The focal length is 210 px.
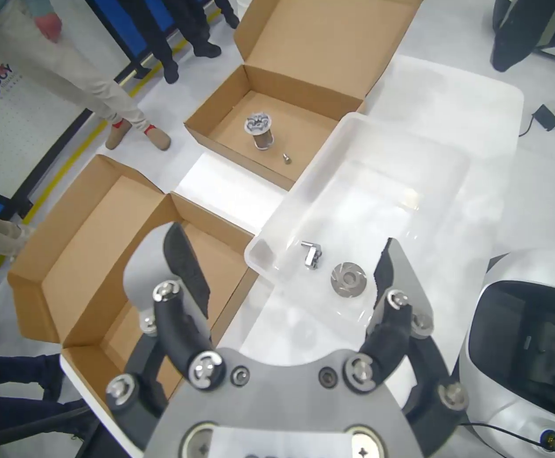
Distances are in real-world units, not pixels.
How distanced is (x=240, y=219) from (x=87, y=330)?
0.327 m

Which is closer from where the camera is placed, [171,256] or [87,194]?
[171,256]

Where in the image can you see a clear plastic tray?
(437, 141)

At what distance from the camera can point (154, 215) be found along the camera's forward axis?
38.0 centimetres

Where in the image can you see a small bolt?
(285, 157)

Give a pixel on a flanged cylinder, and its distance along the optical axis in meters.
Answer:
[260, 129], 0.426 meters

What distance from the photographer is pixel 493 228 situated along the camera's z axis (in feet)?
1.089

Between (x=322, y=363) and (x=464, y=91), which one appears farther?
(x=464, y=91)

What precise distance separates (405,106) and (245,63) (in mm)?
378

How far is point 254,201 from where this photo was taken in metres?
0.424

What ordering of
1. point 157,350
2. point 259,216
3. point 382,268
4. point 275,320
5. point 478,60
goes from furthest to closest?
point 478,60, point 259,216, point 275,320, point 382,268, point 157,350

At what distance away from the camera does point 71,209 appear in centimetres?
43.2

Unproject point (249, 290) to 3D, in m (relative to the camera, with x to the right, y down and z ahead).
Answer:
(-0.047, 0.104, 0.357)

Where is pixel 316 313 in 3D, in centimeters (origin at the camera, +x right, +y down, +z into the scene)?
(6.1, 13.3, 33.2)

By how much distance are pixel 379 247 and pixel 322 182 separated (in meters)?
0.156

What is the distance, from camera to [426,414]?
0.060 meters

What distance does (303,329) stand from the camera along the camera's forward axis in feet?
1.065

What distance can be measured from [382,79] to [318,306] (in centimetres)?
52.5

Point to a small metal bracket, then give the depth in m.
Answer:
(311, 253), 0.343 m

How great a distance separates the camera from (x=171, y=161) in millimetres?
1300

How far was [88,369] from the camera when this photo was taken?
29.9 cm
